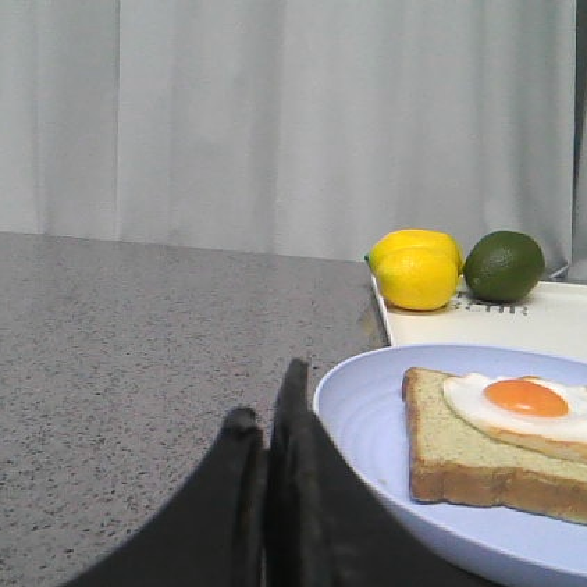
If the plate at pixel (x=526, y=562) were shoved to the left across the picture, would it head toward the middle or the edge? the middle
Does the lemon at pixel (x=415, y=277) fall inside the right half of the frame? yes
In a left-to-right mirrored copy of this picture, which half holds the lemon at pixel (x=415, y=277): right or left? left
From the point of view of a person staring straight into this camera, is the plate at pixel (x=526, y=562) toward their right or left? left
